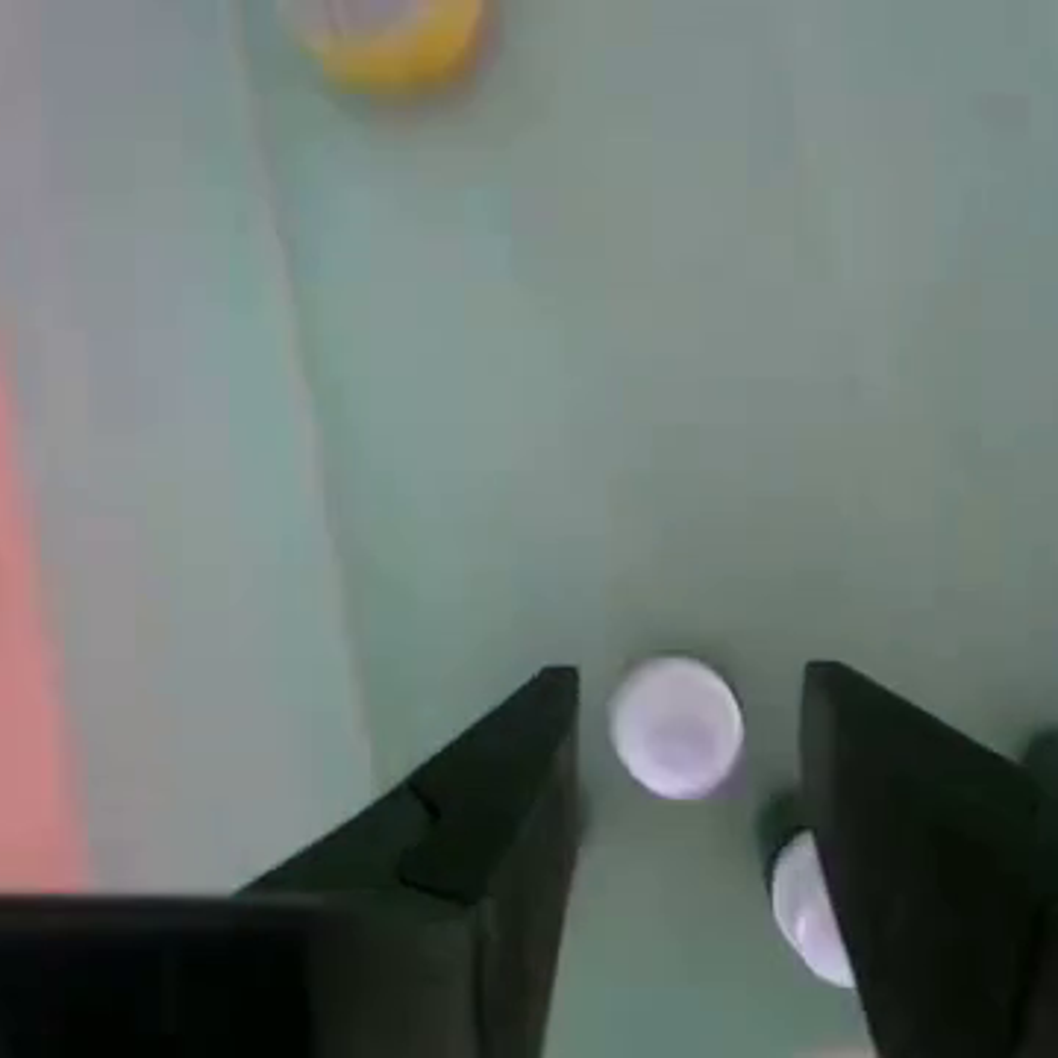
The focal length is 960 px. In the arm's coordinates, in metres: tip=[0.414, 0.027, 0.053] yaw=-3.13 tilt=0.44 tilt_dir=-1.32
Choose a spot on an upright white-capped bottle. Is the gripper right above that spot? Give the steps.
Upright white-capped bottle: pixel (680, 724)
Going straight down, the gripper lands at: (707, 686)
Offset right in the image ≈ -0.004 m
Offset up in the image ≈ -0.006 m
Image right, in the arm's axes = (cos(yaw), sin(yaw)) = (cos(-3.13), sin(-3.13)) = (-1.000, -0.012)
Image up, in the arm's axes = (-sin(yaw), cos(yaw)) = (0.012, -1.000)
Move = offset right · image right + offset up · image up = -0.004 · (-1.000, -0.012) + (-0.006) · (0.012, -1.000) = (0.004, 0.006) m
New position = tip + move = (0.414, 0.027) + (0.004, 0.006) = (0.418, 0.033) m
Distance to move = √(0.004² + 0.006²) = 0.007 m
Lined up (within 0.02 m)? 0.007 < 0.02, so yes
